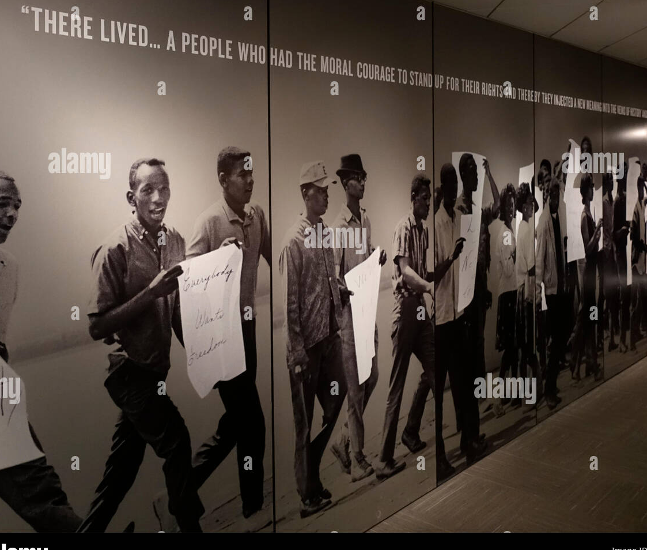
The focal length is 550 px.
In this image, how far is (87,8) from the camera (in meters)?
2.52

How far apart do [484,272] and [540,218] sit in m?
1.12

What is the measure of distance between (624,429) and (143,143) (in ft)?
16.0

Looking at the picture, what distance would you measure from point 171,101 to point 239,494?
6.98ft

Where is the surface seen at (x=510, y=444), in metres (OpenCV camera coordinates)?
(1.64, 1.49, 4.82)

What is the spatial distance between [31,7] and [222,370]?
1.92 m

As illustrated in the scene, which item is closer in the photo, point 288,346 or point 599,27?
point 288,346

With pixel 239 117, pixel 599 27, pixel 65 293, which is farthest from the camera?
pixel 599 27

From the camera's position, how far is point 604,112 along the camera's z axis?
5.99 metres

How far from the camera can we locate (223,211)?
2.96 m

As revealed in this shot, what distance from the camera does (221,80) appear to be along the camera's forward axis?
9.56 feet

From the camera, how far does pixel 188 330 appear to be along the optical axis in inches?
113

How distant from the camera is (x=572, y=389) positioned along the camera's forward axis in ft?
18.9

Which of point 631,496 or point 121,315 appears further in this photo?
point 631,496

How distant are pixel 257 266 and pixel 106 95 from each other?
1.14 m

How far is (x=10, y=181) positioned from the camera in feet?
7.81

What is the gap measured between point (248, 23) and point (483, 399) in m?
3.40

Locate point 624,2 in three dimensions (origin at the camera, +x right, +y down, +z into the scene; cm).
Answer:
(243, -220, 435)

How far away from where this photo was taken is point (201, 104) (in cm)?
286

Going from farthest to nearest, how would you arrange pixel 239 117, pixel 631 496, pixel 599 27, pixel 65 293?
pixel 599 27
pixel 631 496
pixel 239 117
pixel 65 293

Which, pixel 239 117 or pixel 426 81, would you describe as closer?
pixel 239 117

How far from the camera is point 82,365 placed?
2561 millimetres

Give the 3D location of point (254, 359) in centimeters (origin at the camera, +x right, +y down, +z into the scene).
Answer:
(-39, 47, 310)
